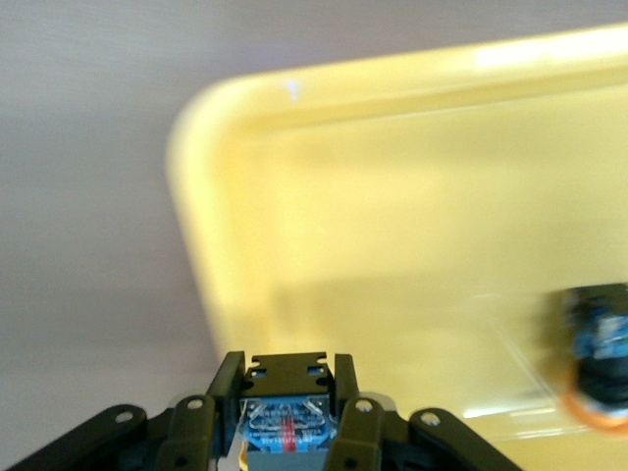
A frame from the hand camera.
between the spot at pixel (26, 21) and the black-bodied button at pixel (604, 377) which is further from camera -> The black-bodied button at pixel (604, 377)
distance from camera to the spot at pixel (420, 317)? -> 21.6 cm
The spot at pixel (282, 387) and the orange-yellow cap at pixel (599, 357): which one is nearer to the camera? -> The spot at pixel (282, 387)
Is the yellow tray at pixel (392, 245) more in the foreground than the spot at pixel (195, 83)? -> No
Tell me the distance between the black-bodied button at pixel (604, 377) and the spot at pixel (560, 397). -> 4.7 cm
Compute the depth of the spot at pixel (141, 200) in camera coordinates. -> 18.6 cm
